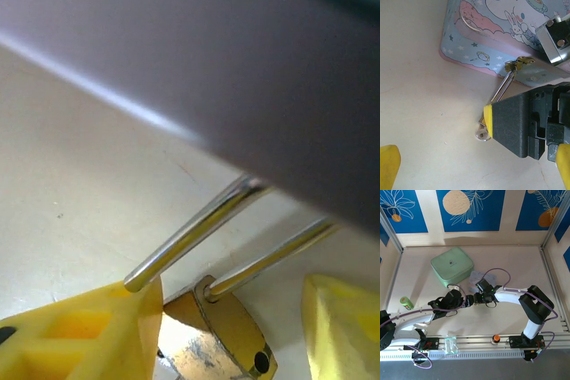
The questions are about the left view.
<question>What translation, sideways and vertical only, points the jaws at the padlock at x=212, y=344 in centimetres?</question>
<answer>left 0.5 cm and down 1.0 cm</answer>
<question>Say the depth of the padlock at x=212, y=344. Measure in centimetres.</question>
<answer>roughly 9.1 cm</answer>
